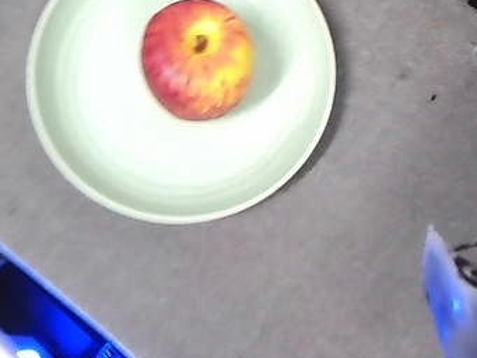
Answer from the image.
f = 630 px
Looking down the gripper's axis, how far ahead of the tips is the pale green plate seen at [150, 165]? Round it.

approx. 11 inches

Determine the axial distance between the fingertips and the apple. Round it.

approx. 9 inches

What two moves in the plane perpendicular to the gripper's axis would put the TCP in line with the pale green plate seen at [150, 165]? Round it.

left: 2 inches; down: 4 inches

